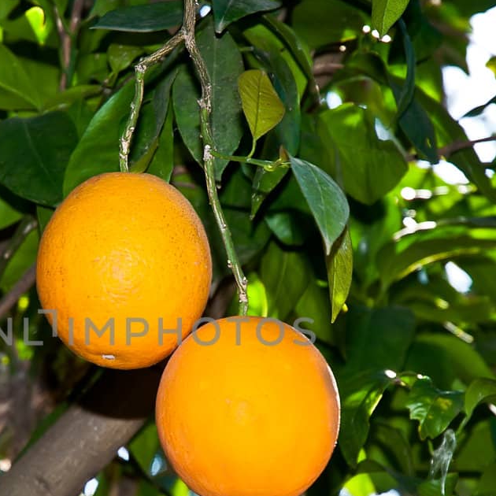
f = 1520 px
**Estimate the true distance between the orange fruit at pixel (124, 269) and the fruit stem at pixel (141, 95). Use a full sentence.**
The direct distance between the orange fruit at pixel (124, 269) and the fruit stem at pixel (141, 95) works out to 0.077m.

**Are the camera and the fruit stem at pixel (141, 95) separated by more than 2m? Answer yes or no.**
No

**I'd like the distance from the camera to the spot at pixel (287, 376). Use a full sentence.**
The spot at pixel (287, 376) is at a depth of 0.600m.

